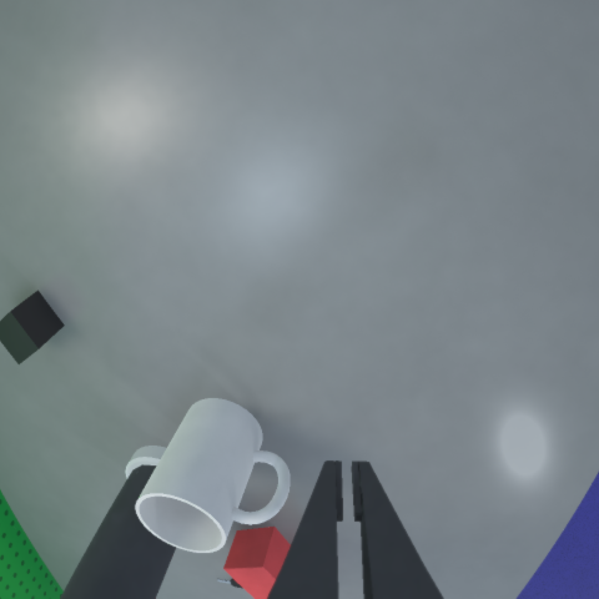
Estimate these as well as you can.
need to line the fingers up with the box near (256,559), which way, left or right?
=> Should be left.
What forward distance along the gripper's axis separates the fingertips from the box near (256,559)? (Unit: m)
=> 0.182 meters forward.
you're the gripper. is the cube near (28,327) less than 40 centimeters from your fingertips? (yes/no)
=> yes
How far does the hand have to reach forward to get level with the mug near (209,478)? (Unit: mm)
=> 123 millimeters forward.
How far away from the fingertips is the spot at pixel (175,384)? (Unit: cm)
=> 27.4 centimeters.
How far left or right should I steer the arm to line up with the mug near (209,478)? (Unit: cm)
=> Around 9.3 centimeters left.
